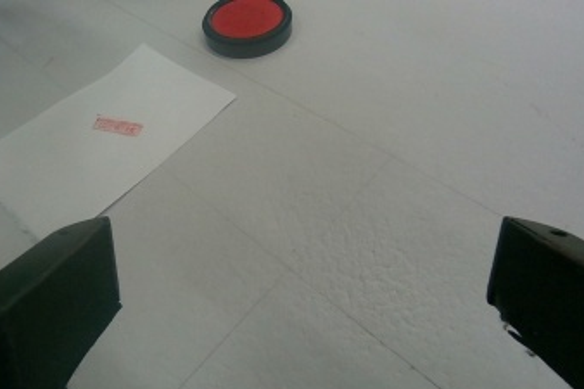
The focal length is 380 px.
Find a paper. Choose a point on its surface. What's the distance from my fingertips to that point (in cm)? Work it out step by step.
Where the fingertips would meet: at (296, 228), depth ≈ 11.2 cm
Paper: at (57, 170), depth ≈ 23.5 cm
Forward = object depth - fingertip depth = 23.5 - 11.2 = 12.3 cm
Right of the fingertips ≈ -14.0 cm
Down from the fingertips ≈ -2.9 cm
Straight-line distance = sqrt(forward^2 + right^2 + down^2) = sqrt(12.3^2 + (-14.0)^2 + (-2.9)^2) = 18.9 cm
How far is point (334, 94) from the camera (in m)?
0.250
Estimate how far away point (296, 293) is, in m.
0.180
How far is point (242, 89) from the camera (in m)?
0.260
